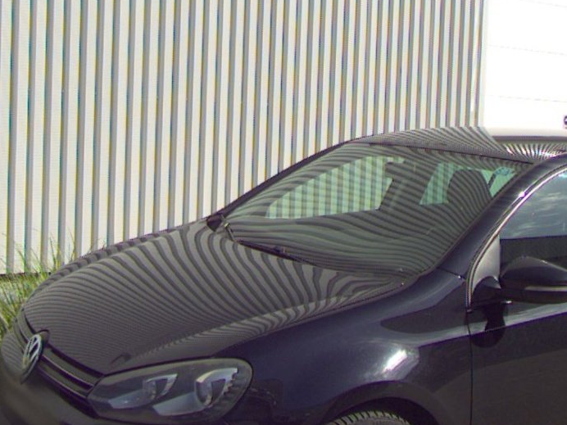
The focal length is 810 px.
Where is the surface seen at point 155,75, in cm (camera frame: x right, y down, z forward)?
(-115, -117, 704)

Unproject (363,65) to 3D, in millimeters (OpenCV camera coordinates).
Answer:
(807, -1477, 8464)

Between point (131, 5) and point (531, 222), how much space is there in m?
3.80

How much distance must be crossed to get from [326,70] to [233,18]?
119cm

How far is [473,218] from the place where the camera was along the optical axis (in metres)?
2.94

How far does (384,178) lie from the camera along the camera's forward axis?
450 cm

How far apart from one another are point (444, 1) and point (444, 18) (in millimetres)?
175

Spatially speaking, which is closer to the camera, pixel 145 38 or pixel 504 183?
pixel 504 183

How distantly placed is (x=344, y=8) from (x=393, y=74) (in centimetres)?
95

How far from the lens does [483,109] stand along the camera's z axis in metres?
10.5

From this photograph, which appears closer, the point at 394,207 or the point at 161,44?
the point at 394,207

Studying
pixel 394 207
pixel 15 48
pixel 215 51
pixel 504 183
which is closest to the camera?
pixel 504 183

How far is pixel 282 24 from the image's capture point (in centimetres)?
781

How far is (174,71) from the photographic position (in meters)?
7.17

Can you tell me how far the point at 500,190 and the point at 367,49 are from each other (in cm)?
573

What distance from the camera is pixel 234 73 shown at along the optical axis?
7579 millimetres

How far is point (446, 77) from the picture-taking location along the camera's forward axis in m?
9.12

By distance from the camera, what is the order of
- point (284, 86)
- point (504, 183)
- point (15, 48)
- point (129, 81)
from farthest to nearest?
point (284, 86) > point (129, 81) > point (15, 48) > point (504, 183)

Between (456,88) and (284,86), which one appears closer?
(284,86)

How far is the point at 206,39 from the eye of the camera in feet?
23.9

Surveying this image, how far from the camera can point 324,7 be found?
8.04 meters

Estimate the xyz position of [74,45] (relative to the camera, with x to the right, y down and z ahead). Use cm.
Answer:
(-177, -135, 660)

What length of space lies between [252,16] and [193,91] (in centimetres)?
94
